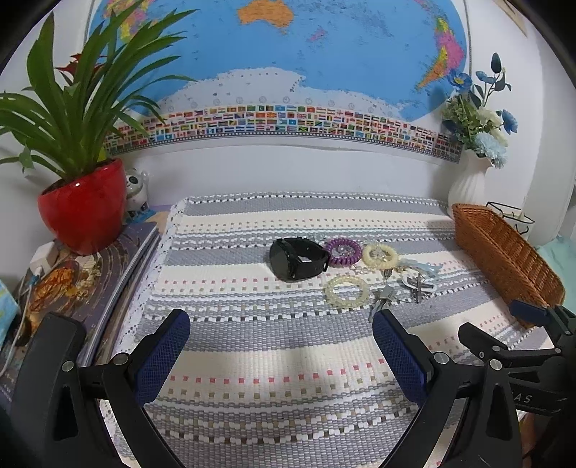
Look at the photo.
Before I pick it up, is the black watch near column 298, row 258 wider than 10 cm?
No.
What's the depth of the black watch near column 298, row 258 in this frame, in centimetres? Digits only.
24.4
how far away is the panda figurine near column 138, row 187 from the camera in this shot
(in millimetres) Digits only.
356
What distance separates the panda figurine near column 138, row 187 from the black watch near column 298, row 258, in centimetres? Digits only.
34.5
